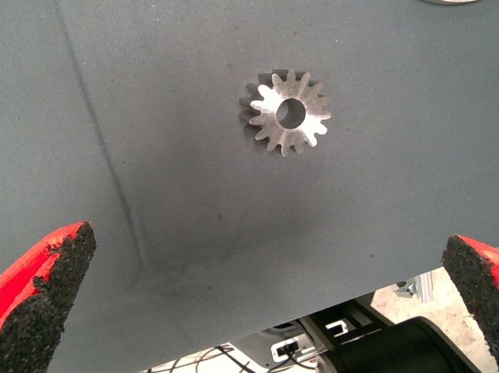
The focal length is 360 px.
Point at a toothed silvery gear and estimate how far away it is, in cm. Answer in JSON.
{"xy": [296, 130], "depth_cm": 17.0}
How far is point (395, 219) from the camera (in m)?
0.219
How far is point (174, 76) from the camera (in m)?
0.173
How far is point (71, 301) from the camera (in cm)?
8.4
